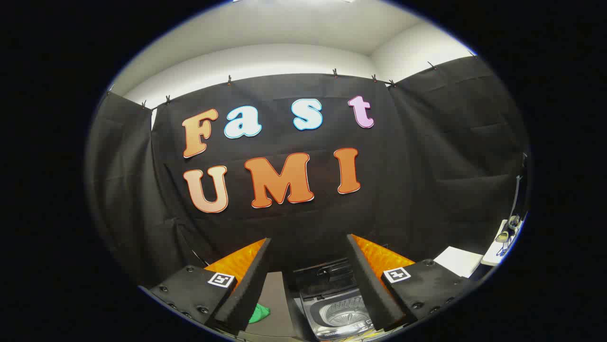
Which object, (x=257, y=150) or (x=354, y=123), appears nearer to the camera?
(x=257, y=150)

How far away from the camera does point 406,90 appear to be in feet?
3.124

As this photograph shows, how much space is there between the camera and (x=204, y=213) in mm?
789

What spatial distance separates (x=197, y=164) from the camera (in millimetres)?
762

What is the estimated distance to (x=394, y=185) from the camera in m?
1.070

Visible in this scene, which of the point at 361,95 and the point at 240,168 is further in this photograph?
the point at 361,95

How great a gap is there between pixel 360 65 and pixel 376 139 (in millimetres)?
1035

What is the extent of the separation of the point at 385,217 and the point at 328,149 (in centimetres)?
76.0

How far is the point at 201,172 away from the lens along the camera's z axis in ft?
2.524

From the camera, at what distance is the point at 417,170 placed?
3.356ft

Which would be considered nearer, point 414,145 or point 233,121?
point 233,121

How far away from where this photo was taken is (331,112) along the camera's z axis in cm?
96.5

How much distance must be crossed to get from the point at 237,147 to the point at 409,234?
162.6 cm

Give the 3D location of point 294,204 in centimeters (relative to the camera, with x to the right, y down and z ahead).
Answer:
(-8.2, 20.7, 90.4)

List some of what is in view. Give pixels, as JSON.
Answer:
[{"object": "grey table", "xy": [275, 299]}, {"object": "white ledge", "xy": [493, 254]}, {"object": "small top-loading washing machine", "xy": [335, 309]}]

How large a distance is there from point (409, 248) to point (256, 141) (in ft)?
5.551

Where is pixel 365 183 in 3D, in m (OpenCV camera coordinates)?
(0.406, 0.076, 1.017)

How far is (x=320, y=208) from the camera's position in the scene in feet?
3.093
